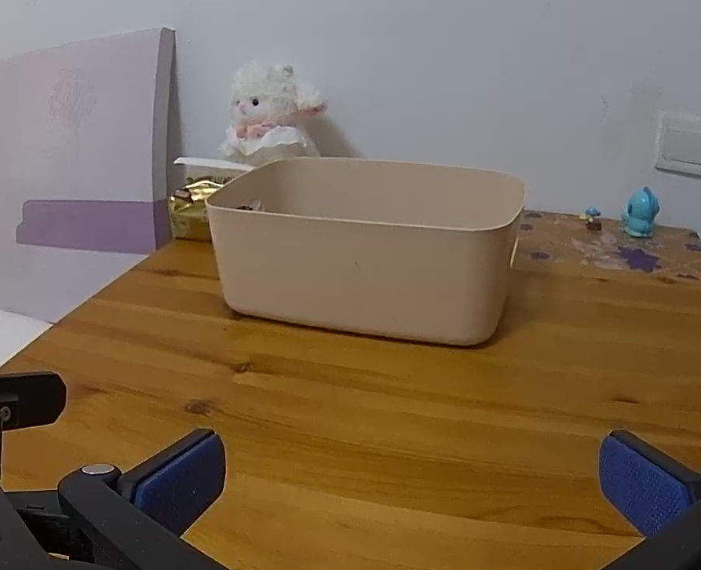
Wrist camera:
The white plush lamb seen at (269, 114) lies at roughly 82.1 centimetres from the camera.
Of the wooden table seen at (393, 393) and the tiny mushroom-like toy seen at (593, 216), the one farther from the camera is the tiny mushroom-like toy.
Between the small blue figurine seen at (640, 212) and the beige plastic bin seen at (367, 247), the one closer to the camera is the beige plastic bin.
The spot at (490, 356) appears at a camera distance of 51.2 centimetres.
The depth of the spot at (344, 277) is 51.3 centimetres.
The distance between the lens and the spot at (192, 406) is 46.3 centimetres.
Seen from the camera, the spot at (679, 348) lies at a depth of 49.9 centimetres.
